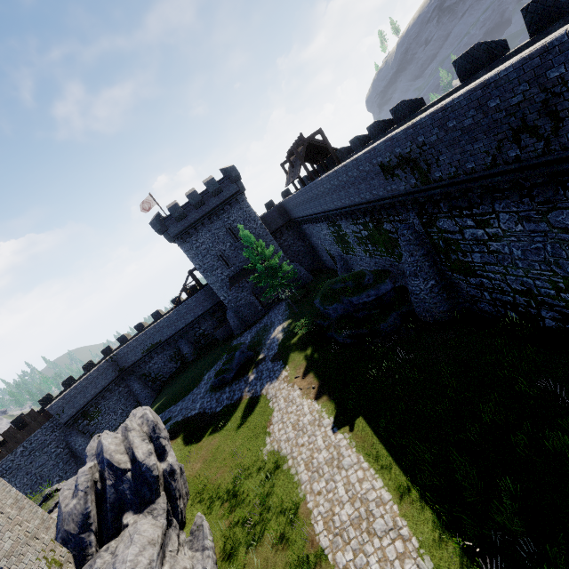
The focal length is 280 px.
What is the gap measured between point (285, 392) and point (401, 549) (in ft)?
36.7

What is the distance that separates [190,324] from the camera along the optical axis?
128 feet

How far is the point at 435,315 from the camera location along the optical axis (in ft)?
53.8

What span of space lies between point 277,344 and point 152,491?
601 inches

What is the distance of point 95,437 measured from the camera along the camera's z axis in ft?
47.0

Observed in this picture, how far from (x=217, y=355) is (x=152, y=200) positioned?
22.1 metres

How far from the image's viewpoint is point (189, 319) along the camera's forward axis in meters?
38.8

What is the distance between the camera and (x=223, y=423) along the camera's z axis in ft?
67.3

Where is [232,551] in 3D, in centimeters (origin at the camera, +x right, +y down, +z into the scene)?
(-207, 1065, 1134)

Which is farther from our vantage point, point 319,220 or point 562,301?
point 319,220

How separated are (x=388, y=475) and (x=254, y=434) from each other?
8999mm

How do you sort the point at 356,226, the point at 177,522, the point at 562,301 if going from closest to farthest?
1. the point at 562,301
2. the point at 177,522
3. the point at 356,226

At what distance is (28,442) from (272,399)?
30.2 meters

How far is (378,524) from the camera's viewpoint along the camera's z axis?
966cm

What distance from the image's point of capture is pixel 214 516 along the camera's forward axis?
43.6 ft

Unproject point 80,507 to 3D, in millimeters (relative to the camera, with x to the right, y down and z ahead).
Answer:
(-7900, 8623, 11016)

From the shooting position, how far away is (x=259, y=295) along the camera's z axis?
44.2m

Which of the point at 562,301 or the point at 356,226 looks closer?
the point at 562,301

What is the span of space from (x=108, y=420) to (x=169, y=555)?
31830 mm

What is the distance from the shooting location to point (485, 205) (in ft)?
34.7

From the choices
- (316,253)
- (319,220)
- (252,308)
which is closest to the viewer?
(319,220)

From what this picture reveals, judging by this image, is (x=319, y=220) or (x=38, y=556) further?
(x=319, y=220)

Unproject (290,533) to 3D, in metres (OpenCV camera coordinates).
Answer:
(0.22, 9.68, 11.04)
